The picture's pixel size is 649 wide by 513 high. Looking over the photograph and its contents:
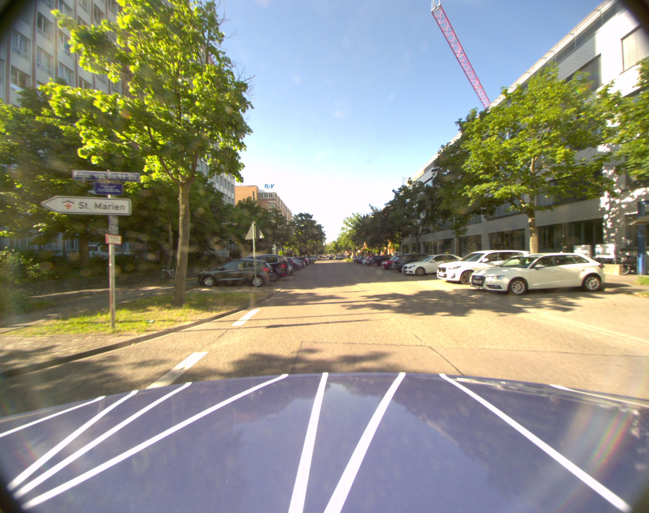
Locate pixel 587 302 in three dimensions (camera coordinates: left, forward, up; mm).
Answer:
(-8066, 7016, -1323)

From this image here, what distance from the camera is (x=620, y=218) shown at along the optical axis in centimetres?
1374

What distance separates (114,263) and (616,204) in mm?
31781

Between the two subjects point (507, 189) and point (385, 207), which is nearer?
point (507, 189)

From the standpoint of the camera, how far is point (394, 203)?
1319 inches

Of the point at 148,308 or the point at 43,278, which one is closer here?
the point at 148,308

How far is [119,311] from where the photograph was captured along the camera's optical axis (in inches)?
275

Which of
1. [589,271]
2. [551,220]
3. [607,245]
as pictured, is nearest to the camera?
[589,271]

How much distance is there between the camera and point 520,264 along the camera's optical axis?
8760mm

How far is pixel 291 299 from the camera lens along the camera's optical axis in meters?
9.05

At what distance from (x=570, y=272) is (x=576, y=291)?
1384 millimetres

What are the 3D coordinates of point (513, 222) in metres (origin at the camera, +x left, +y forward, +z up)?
(-17.78, 21.63, 3.49)

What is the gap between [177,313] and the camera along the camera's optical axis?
6.71m

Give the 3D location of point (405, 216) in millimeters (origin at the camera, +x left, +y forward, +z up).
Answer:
(-11902, 33885, 6318)

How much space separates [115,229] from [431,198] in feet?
78.0

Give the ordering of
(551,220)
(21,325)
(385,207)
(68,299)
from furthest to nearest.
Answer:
(385,207) > (551,220) > (68,299) > (21,325)

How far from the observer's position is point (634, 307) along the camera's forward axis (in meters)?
6.20

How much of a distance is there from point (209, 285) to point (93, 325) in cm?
625

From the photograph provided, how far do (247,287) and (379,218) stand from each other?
1189 inches

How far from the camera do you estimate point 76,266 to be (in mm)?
12936

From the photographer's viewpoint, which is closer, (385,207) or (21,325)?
(21,325)

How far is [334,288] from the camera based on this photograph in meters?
11.3

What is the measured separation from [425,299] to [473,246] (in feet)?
80.0
